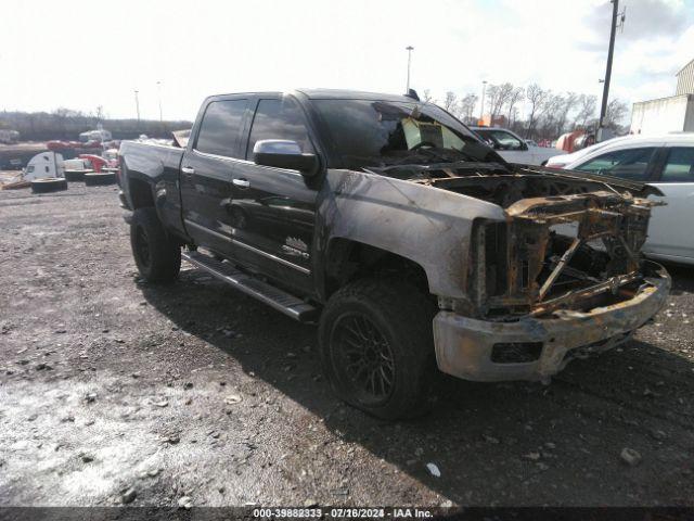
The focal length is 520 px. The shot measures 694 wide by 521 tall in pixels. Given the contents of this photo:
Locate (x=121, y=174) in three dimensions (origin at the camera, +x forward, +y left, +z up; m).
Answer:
(5.95, 2.58, 0.99)

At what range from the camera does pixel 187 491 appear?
8.27 feet

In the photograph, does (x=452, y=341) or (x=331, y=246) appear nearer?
(x=452, y=341)

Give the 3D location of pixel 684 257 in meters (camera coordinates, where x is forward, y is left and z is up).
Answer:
(5.46, -3.55, 0.03)

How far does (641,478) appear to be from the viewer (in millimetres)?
2574

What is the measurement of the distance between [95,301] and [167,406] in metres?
2.48

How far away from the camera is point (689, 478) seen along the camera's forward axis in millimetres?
2564

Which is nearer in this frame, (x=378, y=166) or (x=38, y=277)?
(x=378, y=166)

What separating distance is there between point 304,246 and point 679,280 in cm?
455

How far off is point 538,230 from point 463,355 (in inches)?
27.9

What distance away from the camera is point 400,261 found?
3.14 metres

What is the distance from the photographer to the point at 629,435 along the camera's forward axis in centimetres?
292

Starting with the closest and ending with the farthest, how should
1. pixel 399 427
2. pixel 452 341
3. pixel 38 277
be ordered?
1. pixel 452 341
2. pixel 399 427
3. pixel 38 277

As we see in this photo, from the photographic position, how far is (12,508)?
2.40 meters

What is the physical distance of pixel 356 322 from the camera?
10.0 ft

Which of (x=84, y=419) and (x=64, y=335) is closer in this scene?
(x=84, y=419)

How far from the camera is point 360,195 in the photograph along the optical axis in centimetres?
297

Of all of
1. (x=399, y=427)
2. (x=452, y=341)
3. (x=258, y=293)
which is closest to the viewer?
(x=452, y=341)

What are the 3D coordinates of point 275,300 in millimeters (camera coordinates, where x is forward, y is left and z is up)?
(3746, 512, -286)

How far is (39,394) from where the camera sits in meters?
3.44

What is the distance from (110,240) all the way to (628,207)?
7.49 meters

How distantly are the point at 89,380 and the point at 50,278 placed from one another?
3.03 metres

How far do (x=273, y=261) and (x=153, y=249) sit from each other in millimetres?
2266
